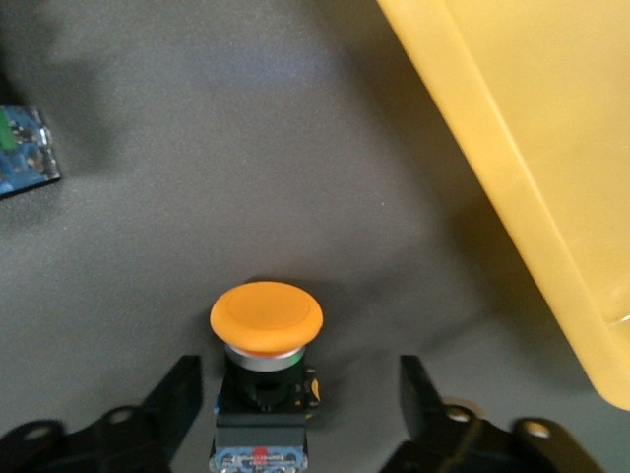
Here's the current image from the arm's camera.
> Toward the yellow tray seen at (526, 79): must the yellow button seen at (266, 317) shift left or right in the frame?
right
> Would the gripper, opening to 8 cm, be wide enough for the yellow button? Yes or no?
yes
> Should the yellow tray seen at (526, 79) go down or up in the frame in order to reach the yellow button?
down
